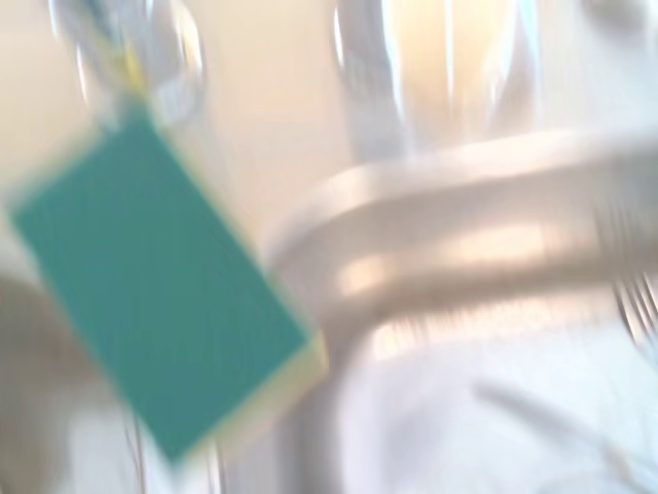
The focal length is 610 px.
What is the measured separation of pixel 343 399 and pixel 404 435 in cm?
4.6

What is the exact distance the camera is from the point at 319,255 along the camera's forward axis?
0.433 meters

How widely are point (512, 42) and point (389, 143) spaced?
121 millimetres

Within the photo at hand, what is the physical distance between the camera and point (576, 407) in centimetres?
40.4

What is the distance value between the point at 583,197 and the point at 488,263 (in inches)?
3.25

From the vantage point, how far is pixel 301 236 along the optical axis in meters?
0.437

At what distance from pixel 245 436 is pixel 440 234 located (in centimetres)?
19.1

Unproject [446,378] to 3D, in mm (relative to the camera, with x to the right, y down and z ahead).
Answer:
(72, 85, 409)

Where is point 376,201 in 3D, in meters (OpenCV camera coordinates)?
(0.028, -0.035, 0.439)

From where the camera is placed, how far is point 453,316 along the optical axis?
1.374 feet

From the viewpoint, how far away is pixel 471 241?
0.430 metres

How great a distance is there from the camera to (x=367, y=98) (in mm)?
458

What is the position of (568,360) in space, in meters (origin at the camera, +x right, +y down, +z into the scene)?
(0.152, 0.073, 0.410)

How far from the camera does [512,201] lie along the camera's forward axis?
0.436 m

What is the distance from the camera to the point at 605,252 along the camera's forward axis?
425 mm

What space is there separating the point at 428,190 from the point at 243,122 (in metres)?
0.146

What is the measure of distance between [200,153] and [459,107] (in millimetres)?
193

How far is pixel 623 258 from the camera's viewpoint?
16.68 inches
